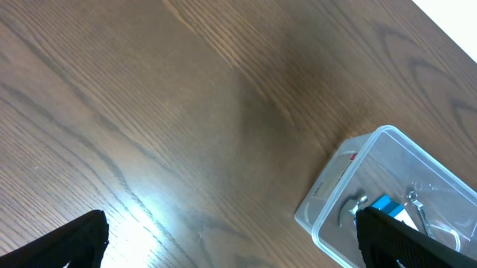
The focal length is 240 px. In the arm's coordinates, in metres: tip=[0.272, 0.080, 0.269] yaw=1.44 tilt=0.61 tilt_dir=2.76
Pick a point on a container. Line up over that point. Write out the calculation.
Container: pixel (380, 166)
Spot straight below the gripper: (208, 179)
Error right in the picture ≈ 0.294 m
Error up in the picture ≈ 0.020 m
Picture right, in the arm's axes = (cos(yaw), sin(yaw)) = (cos(1.44), sin(1.44)) = (0.130, 0.991)
Picture up, in the arm's axes = (-sin(yaw), cos(yaw)) = (-0.991, 0.130)
Move = error right × picture right + error up × picture up = 0.294 × (0.130, 0.991) + 0.020 × (-0.991, 0.130) = (0.018, 0.294) m
New position = tip + move = (0.272, 0.080) + (0.018, 0.294) = (0.290, 0.374) m
Distance to move = √(0.018² + 0.294²) = 0.295 m
Lined up to begin with (within 0.02 m)? 0.295 ≥ 0.02, so no
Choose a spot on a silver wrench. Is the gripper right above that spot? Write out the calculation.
Silver wrench: pixel (411, 194)
Spot straight below the gripper: (208, 179)
Error right in the picture ≈ 0.352 m
Error up in the picture ≈ -0.028 m
Picture right, in the arm's axes = (cos(yaw), sin(yaw)) = (cos(1.44), sin(1.44)) = (0.130, 0.991)
Picture up, in the arm's axes = (-sin(yaw), cos(yaw)) = (-0.991, 0.130)
Move = error right × picture right + error up × picture up = 0.352 × (0.130, 0.991) + (-0.028) × (-0.991, 0.130) = (0.074, 0.345) m
New position = tip + move = (0.272, 0.080) + (0.074, 0.345) = (0.346, 0.425) m
Distance to move = √(0.074² + 0.345²) = 0.353 m
Lined up (within 0.02 m)? 0.353 ≥ 0.02, so no
